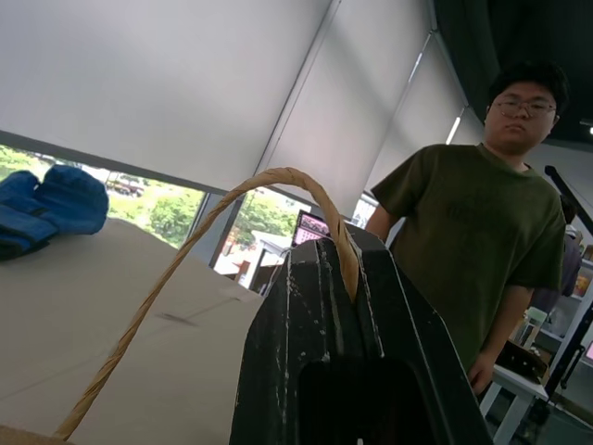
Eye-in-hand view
**Question:** At what distance from the camera does pixel (32, 44) appear?
**Answer:** approximately 735 mm

**Question:** Need the camera-distance difference: pixel (175, 29) minus pixel (379, 270).
**Answer:** approximately 979 mm

**Question:** between pixel (138, 161) and pixel (266, 119) which is further from camera
**Answer:** pixel (266, 119)

